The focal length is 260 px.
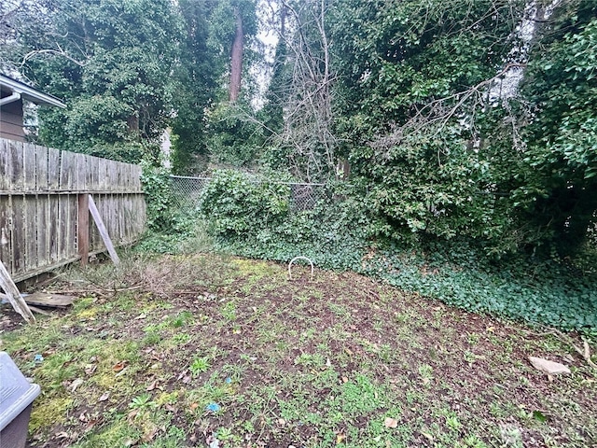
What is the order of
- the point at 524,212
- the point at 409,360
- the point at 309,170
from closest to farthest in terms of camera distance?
the point at 409,360, the point at 524,212, the point at 309,170

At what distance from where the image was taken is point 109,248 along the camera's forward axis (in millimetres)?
4281

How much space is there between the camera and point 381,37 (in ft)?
15.2

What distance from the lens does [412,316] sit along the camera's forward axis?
3.43m

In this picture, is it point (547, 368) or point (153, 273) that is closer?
point (547, 368)

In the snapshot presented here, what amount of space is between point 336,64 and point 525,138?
4036 millimetres

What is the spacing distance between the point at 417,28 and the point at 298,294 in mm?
4834

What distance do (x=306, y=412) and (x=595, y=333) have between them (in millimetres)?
3738

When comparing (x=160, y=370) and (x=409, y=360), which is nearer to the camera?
(x=160, y=370)

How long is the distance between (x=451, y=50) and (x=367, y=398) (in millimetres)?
5318

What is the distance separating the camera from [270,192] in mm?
5477

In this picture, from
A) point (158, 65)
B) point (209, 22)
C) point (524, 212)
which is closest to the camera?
point (524, 212)

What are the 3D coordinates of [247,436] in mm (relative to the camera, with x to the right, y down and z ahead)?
(-325, 1358, 1637)

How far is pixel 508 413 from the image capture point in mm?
1995

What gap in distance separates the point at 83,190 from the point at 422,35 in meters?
6.27

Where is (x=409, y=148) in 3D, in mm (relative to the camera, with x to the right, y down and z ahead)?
(1864, -1267, 4312)

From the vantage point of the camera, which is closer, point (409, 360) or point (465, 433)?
point (465, 433)

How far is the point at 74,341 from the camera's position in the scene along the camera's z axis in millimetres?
2371

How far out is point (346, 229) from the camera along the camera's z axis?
520 cm

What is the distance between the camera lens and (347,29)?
17.0ft

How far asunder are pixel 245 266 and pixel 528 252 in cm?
492

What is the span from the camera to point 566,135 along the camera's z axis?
301cm

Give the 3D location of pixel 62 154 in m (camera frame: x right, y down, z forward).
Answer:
(-3.38, -1.00, 3.67)
